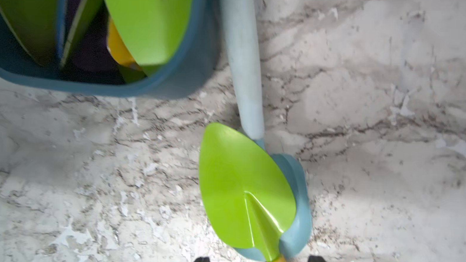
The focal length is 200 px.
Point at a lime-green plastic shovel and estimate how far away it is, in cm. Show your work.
Location: (249, 200)
Edge pixels: (228, 244), (295, 213)
Size in the image = sqrt((295 - 228)**2 + (244 - 213)**2) = 74 px
Actual size ~ 6.1 cm
Distance from the camera = focal length * actual size / size in the image = 200 * 6.1 / 74 = 16.5 cm
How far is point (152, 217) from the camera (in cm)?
19.0
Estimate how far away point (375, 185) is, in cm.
16.1
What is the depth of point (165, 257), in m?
0.19
